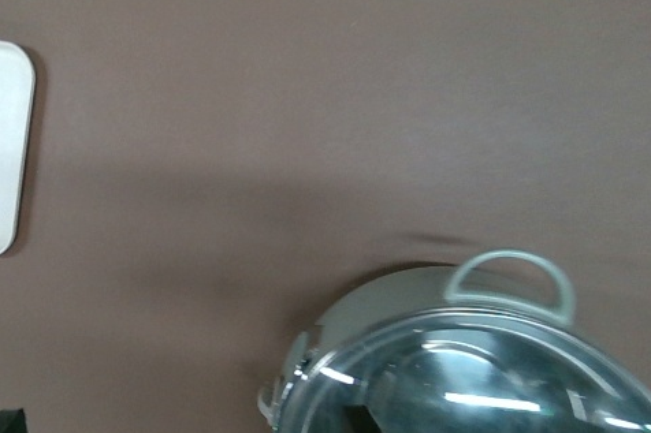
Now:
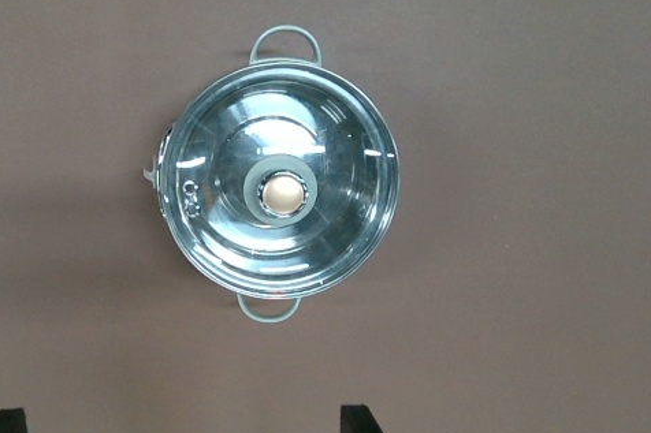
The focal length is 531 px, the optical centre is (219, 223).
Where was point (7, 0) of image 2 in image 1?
[127, 127]
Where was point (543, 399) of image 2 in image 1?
out of view
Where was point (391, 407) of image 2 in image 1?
out of view
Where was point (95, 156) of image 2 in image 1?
[202, 333]
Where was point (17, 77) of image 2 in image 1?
[123, 220]
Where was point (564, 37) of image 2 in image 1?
out of view
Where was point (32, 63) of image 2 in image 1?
[144, 206]
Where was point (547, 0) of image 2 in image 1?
out of view
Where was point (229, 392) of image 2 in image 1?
out of view
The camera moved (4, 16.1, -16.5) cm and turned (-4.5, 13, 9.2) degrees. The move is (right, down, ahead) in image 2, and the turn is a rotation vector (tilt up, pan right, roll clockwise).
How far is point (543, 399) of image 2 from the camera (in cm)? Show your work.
Match in image 1: out of view, so can't triangulate
Depth ≈ 72.5 cm
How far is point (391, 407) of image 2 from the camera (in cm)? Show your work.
Match in image 1: out of view, so can't triangulate
Depth ≈ 73.1 cm
